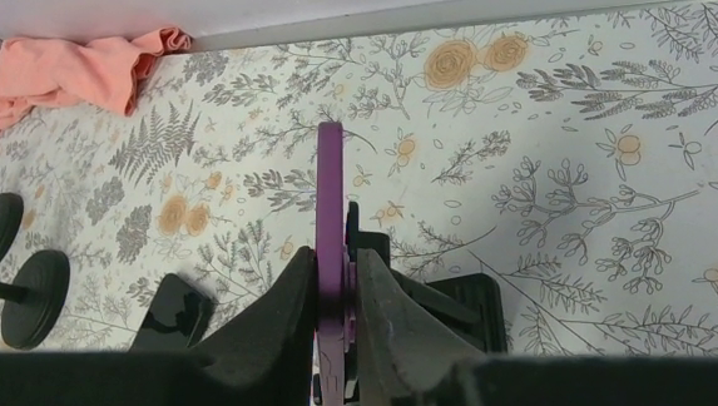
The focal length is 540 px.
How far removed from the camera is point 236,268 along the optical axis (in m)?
0.43

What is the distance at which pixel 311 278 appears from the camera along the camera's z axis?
118mm

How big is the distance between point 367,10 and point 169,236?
0.27 metres

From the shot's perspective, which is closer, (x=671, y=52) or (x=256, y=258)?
(x=671, y=52)

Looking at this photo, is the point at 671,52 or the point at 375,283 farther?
the point at 671,52

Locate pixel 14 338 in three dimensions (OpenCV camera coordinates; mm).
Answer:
(-373, 147, 572)

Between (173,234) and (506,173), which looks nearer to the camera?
(506,173)

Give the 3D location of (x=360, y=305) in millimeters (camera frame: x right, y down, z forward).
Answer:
(0, 21, 112)

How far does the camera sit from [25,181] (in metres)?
0.75

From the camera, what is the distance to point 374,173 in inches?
14.98

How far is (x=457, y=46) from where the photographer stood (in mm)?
378

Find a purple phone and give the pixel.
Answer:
(330, 186)

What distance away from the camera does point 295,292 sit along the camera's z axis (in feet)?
0.35

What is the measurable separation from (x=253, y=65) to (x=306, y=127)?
12.0 cm

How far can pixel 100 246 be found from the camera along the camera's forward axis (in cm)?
56.1

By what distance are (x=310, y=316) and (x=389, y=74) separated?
1.051ft

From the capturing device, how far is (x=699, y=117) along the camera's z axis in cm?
27.1

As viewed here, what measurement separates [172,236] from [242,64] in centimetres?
17.9

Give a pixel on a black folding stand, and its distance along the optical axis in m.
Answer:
(463, 305), 0.294 m
